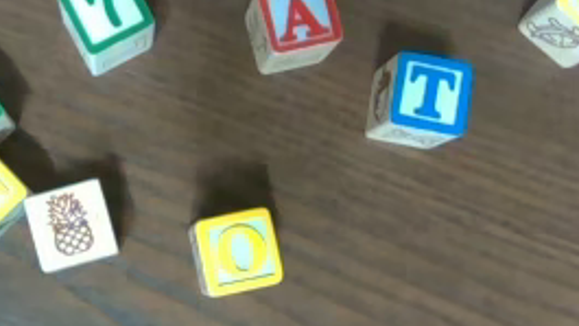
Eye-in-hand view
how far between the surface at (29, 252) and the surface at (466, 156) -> 7.6 inches
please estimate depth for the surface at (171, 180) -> 11.9 inches
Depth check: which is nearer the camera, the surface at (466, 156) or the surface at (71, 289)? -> the surface at (71, 289)
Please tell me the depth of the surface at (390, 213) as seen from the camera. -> 12.7 inches
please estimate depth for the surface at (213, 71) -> 12.4 inches
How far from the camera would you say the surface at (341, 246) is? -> 12.4 inches
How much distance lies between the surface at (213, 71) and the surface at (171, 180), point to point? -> 2.0 inches
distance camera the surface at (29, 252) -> 11.2 inches
